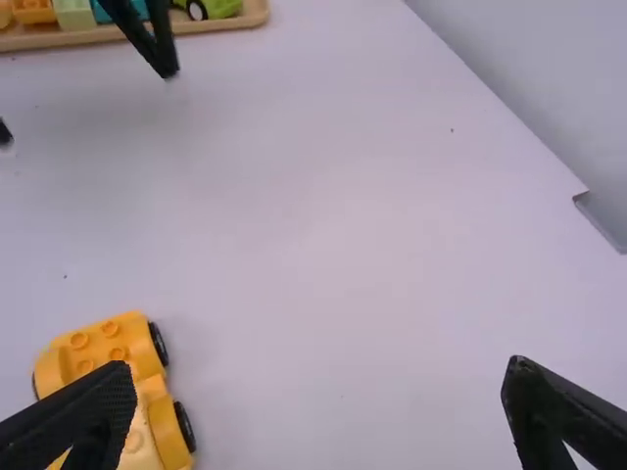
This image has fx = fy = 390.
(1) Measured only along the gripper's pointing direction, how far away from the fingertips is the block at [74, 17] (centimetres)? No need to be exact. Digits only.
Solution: 34
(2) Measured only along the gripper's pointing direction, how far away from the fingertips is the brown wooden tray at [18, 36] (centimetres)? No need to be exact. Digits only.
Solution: 32
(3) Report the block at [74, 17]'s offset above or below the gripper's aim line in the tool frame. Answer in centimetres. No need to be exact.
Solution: up: 11
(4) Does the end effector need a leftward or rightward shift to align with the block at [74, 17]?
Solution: left
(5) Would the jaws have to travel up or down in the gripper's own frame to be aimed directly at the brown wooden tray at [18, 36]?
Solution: up
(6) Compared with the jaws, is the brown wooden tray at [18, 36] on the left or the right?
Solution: left
